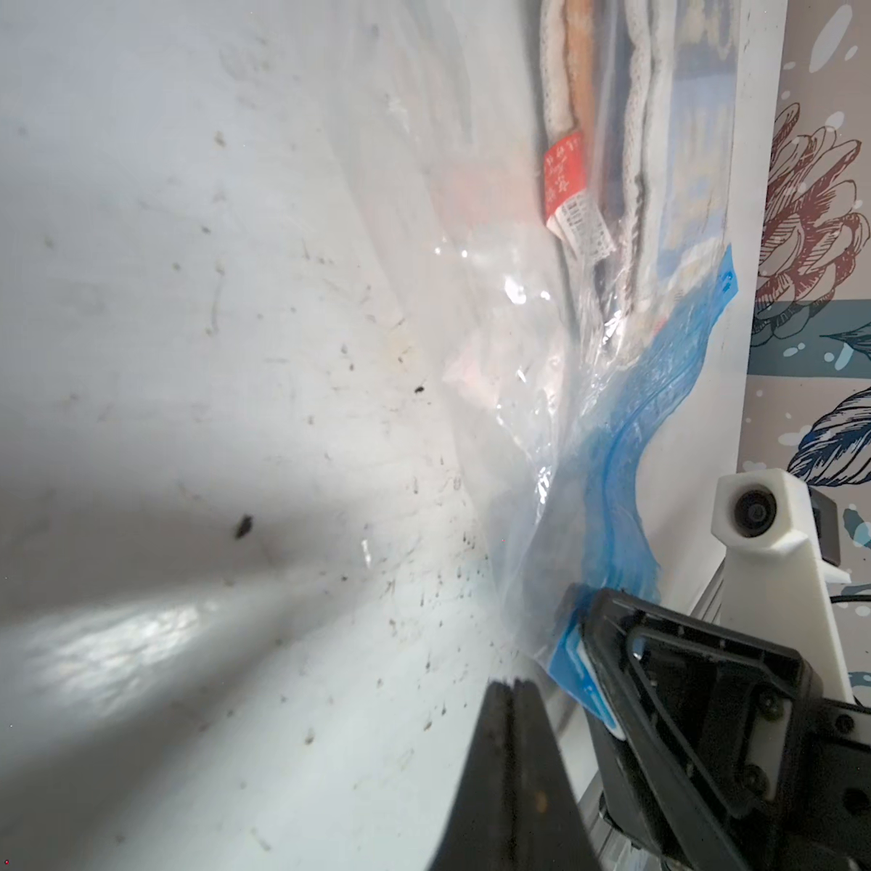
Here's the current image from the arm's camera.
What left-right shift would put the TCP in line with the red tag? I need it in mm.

Right by 19 mm

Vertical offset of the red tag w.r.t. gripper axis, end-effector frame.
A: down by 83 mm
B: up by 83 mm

B

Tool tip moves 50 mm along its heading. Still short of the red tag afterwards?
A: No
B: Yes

B

